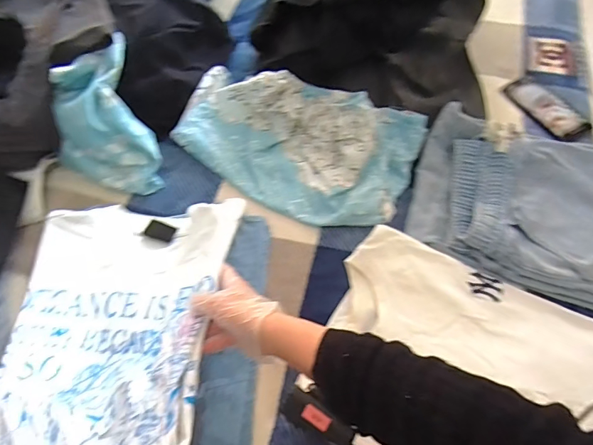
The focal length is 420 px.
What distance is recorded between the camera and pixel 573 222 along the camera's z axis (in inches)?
24.56

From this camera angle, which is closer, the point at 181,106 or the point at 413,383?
the point at 413,383

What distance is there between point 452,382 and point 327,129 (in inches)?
17.47

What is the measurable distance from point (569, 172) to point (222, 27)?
637 mm

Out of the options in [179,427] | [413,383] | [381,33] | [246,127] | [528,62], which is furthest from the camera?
[528,62]

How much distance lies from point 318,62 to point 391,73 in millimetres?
120

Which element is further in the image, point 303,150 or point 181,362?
point 303,150

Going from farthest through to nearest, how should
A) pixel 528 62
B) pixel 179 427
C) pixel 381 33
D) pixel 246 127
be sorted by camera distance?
pixel 528 62 → pixel 246 127 → pixel 381 33 → pixel 179 427

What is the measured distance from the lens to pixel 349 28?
0.654 metres

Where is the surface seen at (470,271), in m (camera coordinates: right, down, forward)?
(0.243, 0.069, 0.583)

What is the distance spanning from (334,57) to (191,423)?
560 mm

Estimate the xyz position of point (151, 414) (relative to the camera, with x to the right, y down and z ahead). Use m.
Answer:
(-0.158, 0.210, 0.456)

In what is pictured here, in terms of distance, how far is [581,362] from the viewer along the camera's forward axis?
0.523 m

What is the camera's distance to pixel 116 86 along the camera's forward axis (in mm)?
643

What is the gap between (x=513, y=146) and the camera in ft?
2.125

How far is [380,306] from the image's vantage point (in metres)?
0.565

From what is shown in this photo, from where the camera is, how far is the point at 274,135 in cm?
70.5

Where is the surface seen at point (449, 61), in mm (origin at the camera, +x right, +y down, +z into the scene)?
(244, -258, 668)

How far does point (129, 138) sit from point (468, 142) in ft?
1.733

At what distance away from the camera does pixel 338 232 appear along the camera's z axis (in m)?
0.632

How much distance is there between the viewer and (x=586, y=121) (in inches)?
28.90

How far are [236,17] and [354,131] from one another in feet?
1.483

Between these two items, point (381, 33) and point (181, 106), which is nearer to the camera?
point (381, 33)
